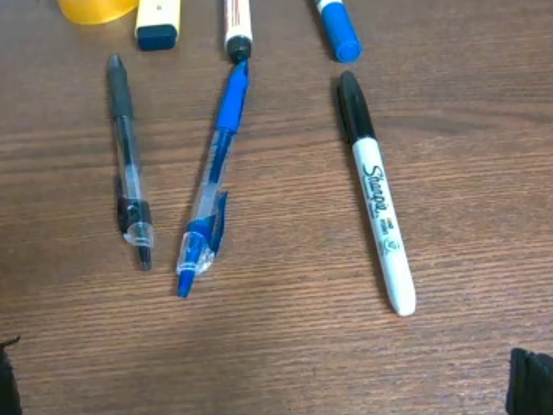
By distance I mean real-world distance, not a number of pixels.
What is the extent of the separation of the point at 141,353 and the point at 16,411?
10.9cm

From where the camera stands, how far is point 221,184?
0.806 ft

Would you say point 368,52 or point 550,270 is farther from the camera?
point 368,52

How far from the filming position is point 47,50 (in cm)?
30.6

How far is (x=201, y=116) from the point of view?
0.891ft

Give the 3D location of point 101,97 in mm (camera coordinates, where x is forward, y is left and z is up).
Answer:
(282, 99, 62)

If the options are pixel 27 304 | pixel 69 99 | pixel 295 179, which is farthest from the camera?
pixel 69 99

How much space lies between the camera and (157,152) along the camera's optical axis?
259mm

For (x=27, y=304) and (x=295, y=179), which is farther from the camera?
(x=295, y=179)

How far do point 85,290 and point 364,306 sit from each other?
11.8cm

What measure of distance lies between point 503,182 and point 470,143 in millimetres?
27

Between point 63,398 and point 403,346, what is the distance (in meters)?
0.132

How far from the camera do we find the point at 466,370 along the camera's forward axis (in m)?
0.196

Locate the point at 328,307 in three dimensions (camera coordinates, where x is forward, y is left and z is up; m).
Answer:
(0.211, -0.021, -0.041)

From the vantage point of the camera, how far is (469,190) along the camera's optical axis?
9.51 inches

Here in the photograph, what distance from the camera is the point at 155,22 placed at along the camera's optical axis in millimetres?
296

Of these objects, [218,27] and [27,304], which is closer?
[27,304]

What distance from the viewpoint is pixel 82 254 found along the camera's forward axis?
8.93 inches

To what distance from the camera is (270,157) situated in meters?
0.255

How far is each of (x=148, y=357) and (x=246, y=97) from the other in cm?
14.7

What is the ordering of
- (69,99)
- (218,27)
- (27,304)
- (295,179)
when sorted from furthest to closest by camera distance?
(218,27), (69,99), (295,179), (27,304)

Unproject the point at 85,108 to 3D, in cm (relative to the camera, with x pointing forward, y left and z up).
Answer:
(27.8, 10.6, 5.5)

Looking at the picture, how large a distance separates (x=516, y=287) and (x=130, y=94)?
216mm
